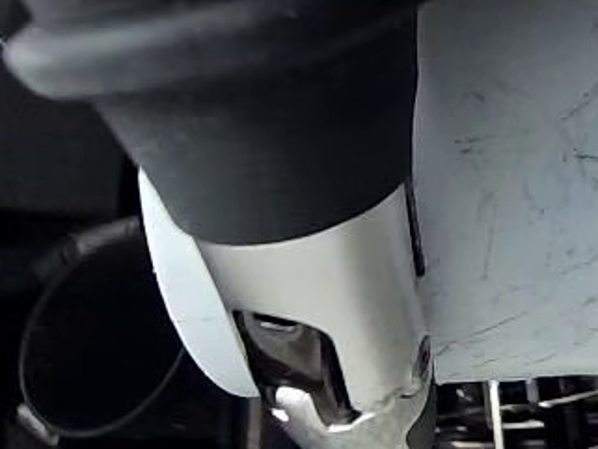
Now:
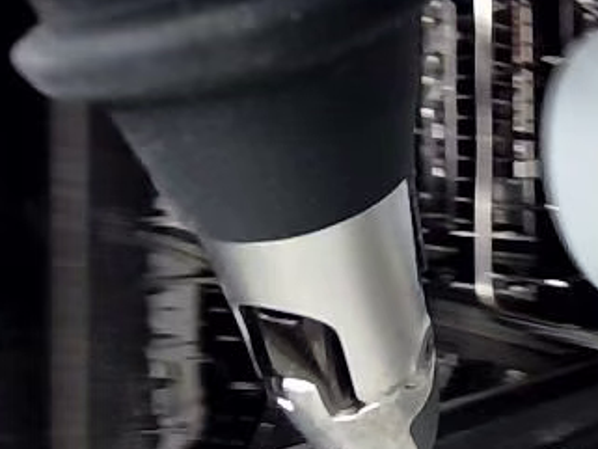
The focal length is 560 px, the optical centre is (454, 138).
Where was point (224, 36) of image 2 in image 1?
on the gripper
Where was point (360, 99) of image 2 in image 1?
on the gripper
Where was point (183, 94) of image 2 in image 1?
on the gripper
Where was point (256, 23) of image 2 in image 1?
on the gripper
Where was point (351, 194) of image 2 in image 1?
on the gripper
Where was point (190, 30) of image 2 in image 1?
on the gripper
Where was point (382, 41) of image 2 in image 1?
on the gripper
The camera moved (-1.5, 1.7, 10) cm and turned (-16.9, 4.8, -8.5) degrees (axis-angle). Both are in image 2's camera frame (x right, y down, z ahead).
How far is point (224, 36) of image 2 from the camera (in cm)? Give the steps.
Same point in image 1: it moves with the camera, so can't triangulate
Depth ≈ 5.3 cm
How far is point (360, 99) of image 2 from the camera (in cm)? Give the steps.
Same point in image 1: it moves with the camera, so can't triangulate
Depth ≈ 6.1 cm
